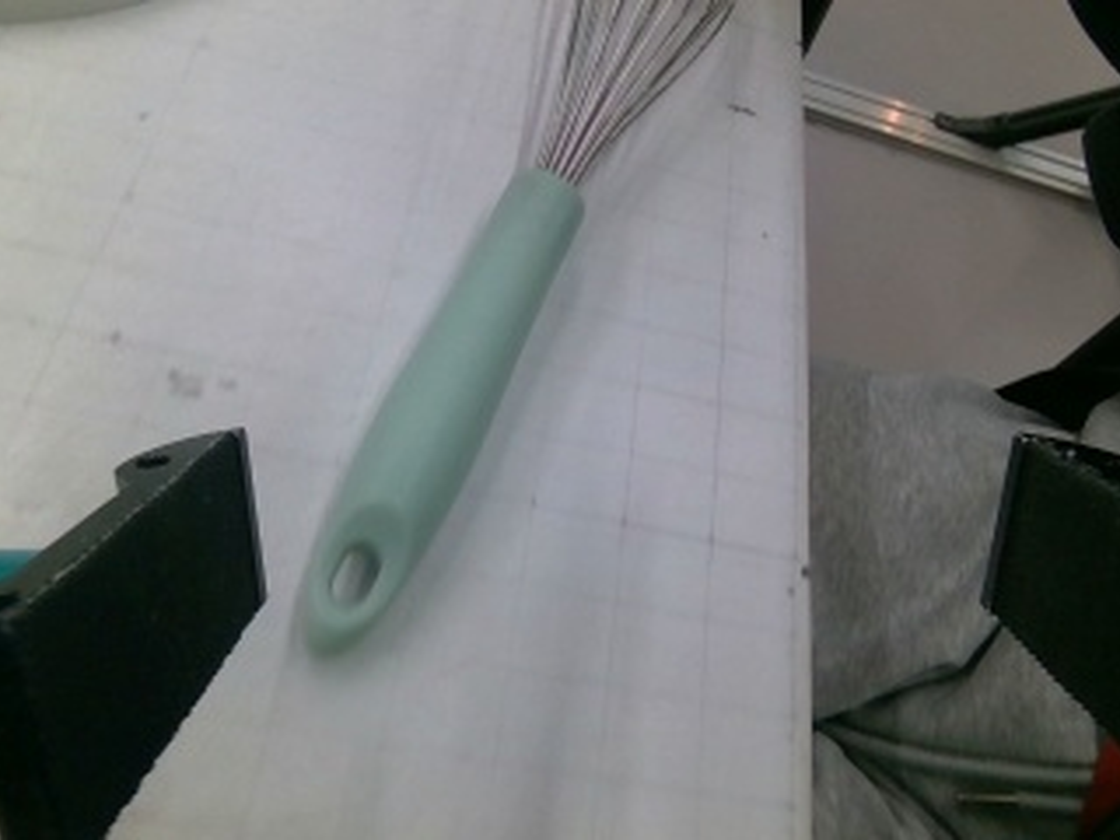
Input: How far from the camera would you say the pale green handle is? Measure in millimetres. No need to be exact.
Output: 165 mm, roughly.
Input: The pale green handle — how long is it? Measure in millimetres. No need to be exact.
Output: I'd guess 127 mm.
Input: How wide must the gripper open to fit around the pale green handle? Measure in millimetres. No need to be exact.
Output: About 24 mm.
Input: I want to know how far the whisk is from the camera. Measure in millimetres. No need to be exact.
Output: Looks like 263 mm.
